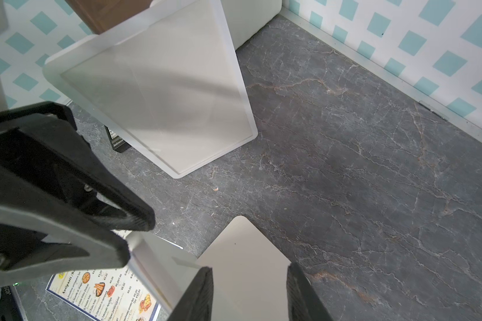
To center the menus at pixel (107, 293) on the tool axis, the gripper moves 9 in left and 9 in down.
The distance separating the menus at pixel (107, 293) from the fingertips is 14 in.
